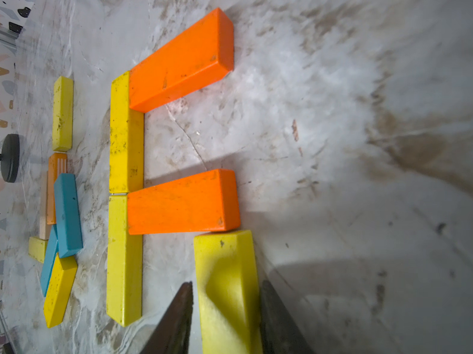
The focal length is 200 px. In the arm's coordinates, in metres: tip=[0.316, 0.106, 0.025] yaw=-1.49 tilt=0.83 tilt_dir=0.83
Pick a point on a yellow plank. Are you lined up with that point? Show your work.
Yellow plank: pixel (226, 264)
Where the gripper would land if lowered vertically: (228, 293)
Offset right in the image ≈ 0.002 m
Offset up in the image ≈ 0.014 m
Image right, in the arm's axes = (cos(yaw), sin(yaw)) = (cos(-1.49), sin(-1.49)) = (0.081, -0.997)
Image up, in the arm's axes = (-sin(yaw), cos(yaw)) = (0.997, 0.081)
Move = offset right * image right + offset up * image up = 0.002 * (0.081, -0.997) + 0.014 * (0.997, 0.081) = (0.014, -0.001) m
Target = tip + move = (0.316, 0.106) + (0.014, -0.001) = (0.330, 0.105) m
Length of the move = sqrt(0.014^2 + (-0.001)^2) = 0.014 m
Lined up (within 0.02 m)? 0.014 < 0.02, so yes
